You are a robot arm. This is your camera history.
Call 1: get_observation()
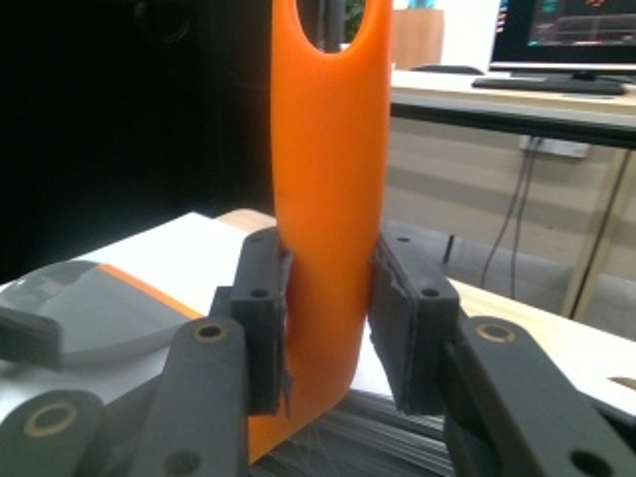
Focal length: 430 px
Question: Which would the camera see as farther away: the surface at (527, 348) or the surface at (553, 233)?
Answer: surface at (553, 233)

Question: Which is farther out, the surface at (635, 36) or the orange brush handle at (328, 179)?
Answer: surface at (635, 36)

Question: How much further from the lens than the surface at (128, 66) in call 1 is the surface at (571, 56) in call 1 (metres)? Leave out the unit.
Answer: 0.22

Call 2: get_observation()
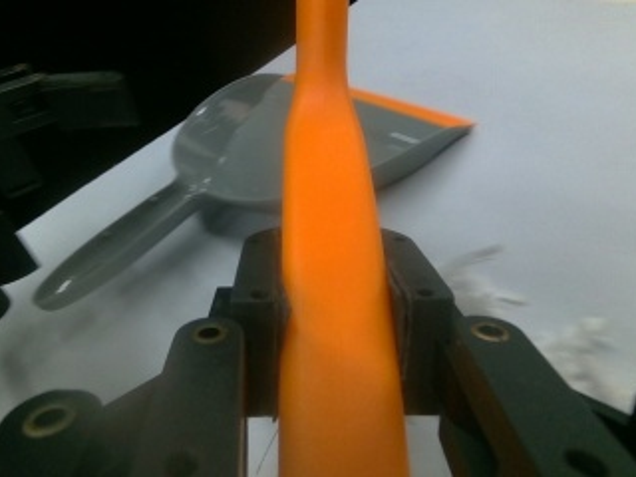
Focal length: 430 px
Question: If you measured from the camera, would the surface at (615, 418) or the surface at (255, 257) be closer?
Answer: surface at (615, 418)

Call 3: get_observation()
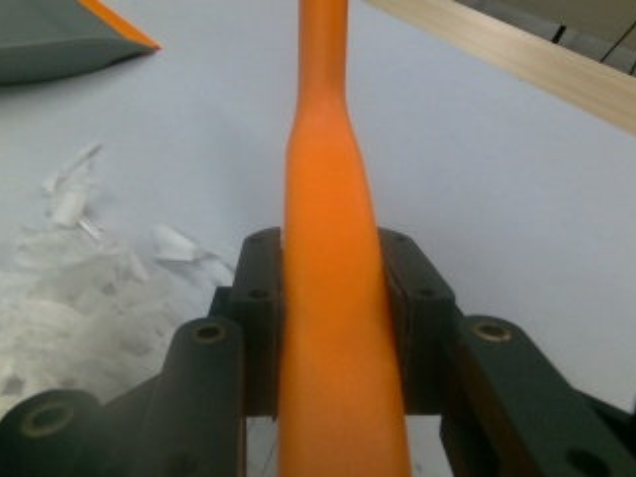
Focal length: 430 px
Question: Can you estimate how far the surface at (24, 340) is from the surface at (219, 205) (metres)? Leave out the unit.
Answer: 0.09

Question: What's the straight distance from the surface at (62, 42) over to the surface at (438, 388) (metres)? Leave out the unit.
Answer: 0.26

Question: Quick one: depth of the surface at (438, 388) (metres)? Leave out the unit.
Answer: 0.08

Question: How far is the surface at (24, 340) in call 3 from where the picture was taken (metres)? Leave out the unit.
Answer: 0.15

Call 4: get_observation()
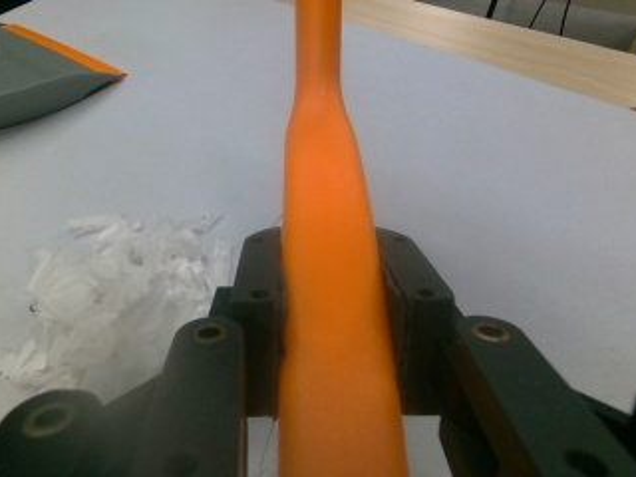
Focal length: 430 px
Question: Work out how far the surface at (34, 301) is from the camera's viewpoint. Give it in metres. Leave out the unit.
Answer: 0.20

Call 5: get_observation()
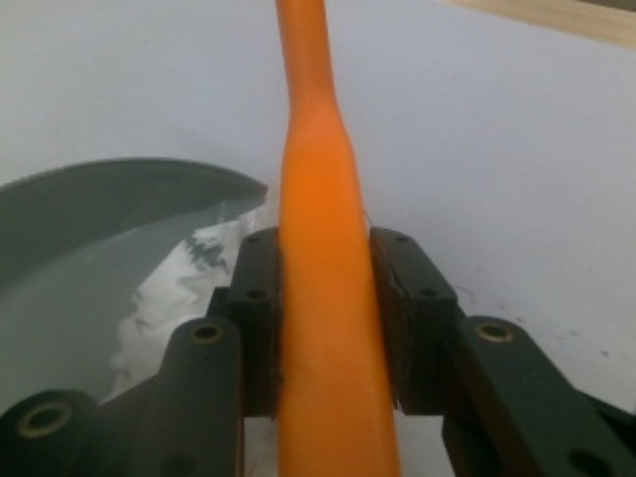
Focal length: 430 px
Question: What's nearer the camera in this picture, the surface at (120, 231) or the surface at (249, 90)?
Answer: surface at (120, 231)

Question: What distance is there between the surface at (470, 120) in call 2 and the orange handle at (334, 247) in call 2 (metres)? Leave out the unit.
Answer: 0.22

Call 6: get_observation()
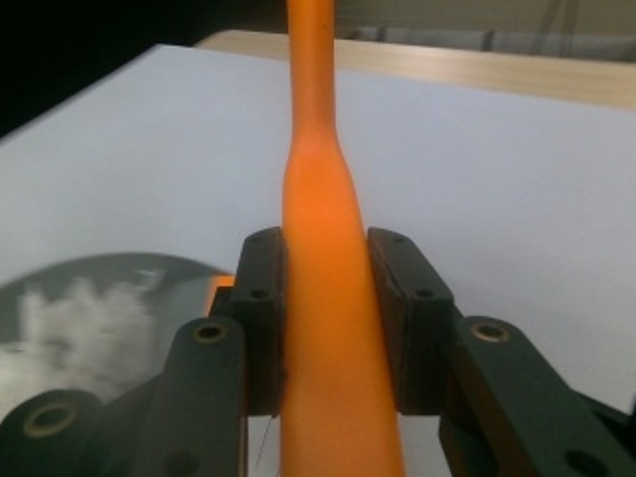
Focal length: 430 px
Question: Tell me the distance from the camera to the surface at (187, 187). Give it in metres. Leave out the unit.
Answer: 0.30

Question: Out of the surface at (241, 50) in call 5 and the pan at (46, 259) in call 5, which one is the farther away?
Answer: surface at (241, 50) in call 5

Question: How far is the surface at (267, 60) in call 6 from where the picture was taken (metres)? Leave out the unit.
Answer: 0.43

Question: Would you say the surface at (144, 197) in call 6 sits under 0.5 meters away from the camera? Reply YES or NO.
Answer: YES

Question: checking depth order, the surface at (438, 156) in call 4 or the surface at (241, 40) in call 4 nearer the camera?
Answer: surface at (438, 156) in call 4

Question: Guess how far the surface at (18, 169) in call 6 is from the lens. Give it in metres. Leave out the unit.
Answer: 0.36

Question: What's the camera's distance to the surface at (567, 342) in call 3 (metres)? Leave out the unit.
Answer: 0.16

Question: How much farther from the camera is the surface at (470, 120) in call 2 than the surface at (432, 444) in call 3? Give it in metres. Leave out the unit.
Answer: 0.15

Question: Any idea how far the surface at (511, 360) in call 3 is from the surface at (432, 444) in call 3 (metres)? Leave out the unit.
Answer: 0.07

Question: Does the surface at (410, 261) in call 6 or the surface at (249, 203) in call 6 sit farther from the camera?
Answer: surface at (249, 203) in call 6

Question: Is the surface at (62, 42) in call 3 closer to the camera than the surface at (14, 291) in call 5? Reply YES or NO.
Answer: NO

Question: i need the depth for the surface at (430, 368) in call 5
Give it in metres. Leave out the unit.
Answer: 0.08

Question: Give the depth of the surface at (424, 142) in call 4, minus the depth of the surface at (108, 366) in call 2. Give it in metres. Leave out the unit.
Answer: 0.03

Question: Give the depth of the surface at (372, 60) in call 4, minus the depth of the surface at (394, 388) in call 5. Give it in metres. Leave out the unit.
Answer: 0.23

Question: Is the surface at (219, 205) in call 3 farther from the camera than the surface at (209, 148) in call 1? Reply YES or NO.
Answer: NO

